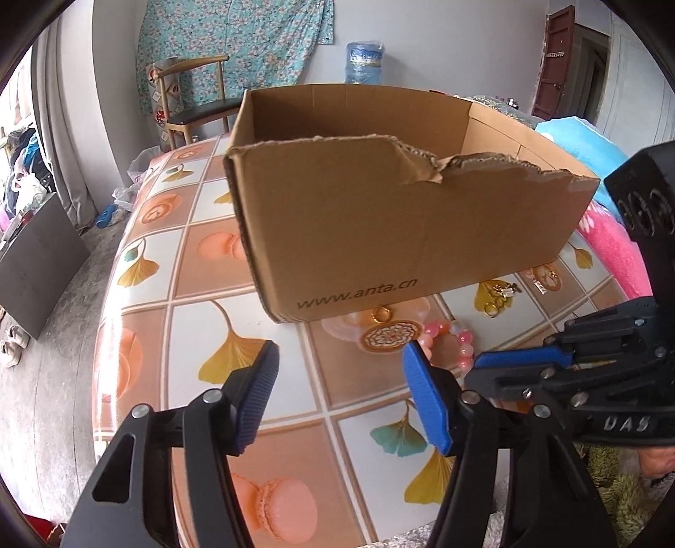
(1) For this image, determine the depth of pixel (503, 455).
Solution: around 10.5 centimeters
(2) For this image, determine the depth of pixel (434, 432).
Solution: around 6.9 centimeters
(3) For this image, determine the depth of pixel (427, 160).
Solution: around 9.2 centimeters
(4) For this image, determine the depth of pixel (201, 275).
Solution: around 19.2 centimeters
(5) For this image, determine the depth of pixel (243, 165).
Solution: around 7.9 centimeters
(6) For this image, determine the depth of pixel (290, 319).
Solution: around 16.0 centimeters
